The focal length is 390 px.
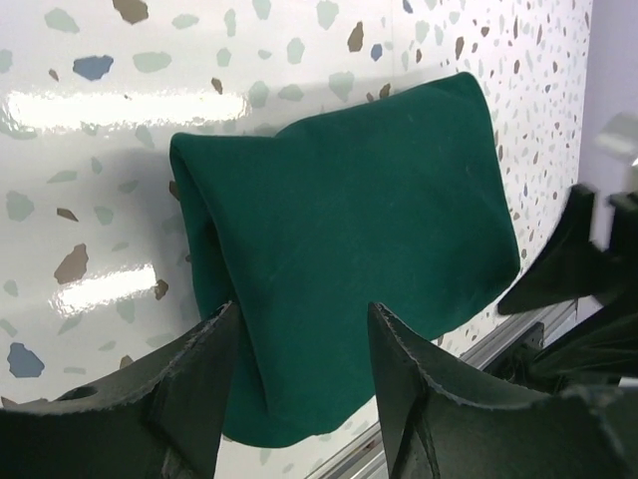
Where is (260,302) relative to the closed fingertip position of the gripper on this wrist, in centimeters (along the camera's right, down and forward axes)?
(-2.6, 0.7, 5.7)

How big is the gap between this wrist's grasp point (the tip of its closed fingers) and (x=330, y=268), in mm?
88

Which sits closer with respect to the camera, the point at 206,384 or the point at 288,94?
the point at 206,384

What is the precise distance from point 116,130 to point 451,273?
0.849 ft

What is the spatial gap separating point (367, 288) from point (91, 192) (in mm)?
171

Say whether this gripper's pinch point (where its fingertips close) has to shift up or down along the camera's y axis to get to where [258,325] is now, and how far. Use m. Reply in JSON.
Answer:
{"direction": "down", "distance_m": 0.020}

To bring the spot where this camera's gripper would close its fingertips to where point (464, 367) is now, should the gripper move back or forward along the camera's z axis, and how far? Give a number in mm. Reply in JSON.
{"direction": "back", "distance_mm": 62}

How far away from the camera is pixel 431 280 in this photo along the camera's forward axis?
0.30 meters

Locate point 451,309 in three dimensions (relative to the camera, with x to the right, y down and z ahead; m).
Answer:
(0.106, 0.056, 0.326)

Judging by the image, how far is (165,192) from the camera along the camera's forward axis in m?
0.23

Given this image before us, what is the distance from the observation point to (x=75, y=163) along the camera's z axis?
0.647ft

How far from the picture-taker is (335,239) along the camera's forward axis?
0.775ft

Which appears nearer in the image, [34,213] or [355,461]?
[34,213]

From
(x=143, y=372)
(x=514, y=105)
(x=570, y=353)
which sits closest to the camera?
(x=143, y=372)

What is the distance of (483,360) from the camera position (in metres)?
0.55

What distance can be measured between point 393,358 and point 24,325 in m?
0.19

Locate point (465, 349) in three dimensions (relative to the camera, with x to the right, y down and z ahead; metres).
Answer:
(0.185, 0.142, 0.514)

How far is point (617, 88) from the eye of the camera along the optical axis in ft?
2.19

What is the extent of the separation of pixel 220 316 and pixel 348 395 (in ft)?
0.53

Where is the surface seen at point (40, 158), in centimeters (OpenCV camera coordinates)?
(-13.9, -4.1, 18.7)

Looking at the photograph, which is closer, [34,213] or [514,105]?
[34,213]

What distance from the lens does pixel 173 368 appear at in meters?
0.09

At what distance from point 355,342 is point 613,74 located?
2.376ft

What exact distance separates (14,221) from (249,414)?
15.7 centimetres

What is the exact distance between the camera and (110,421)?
0.06 metres

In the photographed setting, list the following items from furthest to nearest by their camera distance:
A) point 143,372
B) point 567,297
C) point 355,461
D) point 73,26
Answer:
point 355,461
point 567,297
point 73,26
point 143,372

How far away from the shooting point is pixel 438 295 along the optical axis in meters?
0.31
